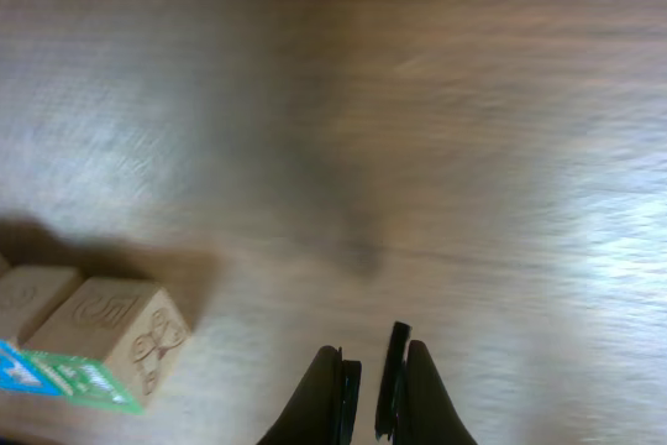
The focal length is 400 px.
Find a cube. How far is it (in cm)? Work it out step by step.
Pixel: (104, 347)
Opposite edges: (66, 394), (167, 292)
Size in the image = √((167 - 66)² + (394 - 292)²) = 144 px
Actual size ≈ 4.5 cm
Distance from the camera = focal length · actual size / size in the image = 400 · 4.5 / 144 = 12.5 cm
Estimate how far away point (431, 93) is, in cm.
7.6
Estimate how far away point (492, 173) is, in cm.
8.4
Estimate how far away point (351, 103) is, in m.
0.081
